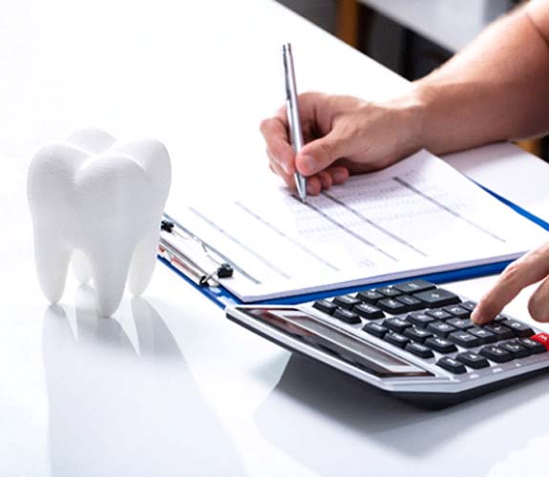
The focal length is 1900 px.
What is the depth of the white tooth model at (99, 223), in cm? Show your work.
Opposite edges: (101, 130), (102, 315)
Real span ≈ 10.9 cm
Span in pixels = √((102 − 101)² + (315 − 130)²) = 185 px
Depth = focal length × real span / span in pixels = 1900 × 10.9 / 185 = 111.9 cm
